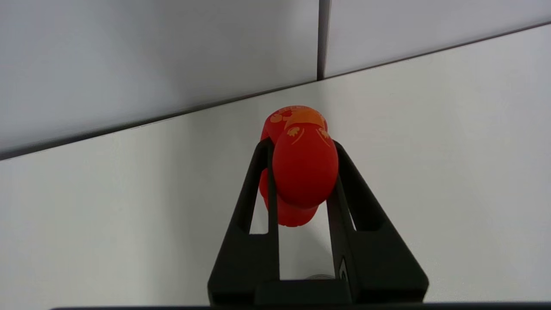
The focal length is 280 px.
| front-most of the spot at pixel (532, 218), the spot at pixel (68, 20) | spot at pixel (68, 20) |
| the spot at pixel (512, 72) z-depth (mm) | 213 |
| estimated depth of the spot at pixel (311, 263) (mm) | 210 |
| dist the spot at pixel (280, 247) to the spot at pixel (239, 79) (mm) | 134 |
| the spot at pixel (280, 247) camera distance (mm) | 215 |
